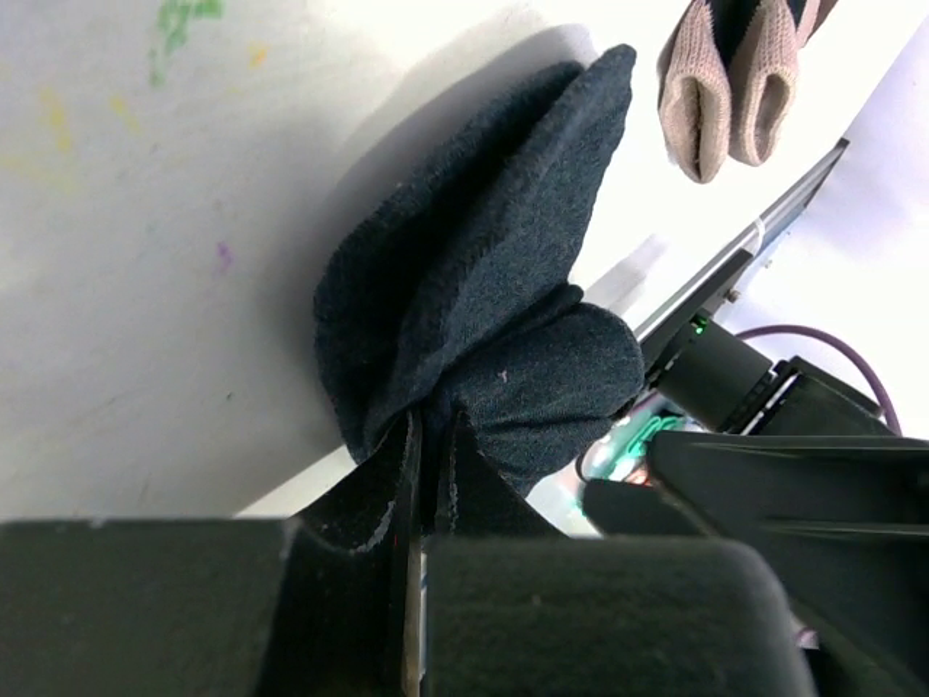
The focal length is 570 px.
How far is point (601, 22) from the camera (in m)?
0.109
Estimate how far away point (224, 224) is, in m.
0.074
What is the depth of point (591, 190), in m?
0.134
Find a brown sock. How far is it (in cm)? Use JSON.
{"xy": [694, 109], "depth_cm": 15.9}
